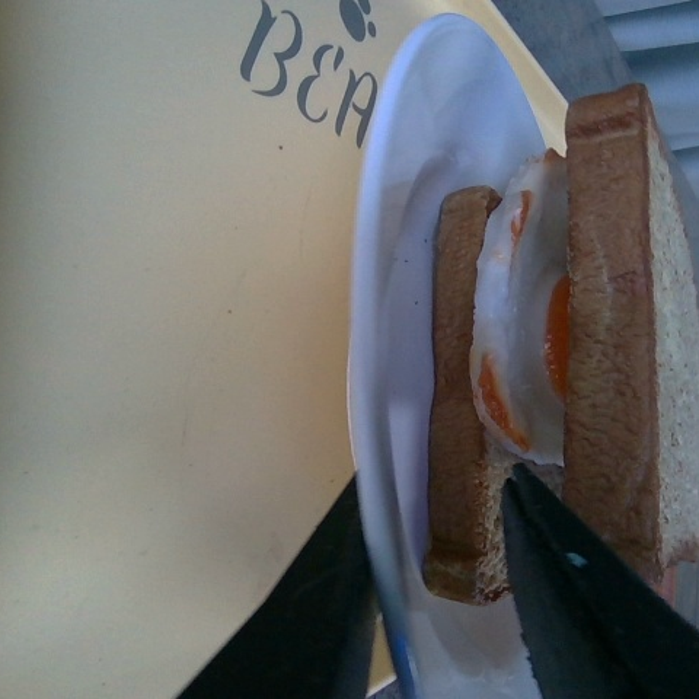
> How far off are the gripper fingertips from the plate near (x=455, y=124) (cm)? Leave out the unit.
9.7
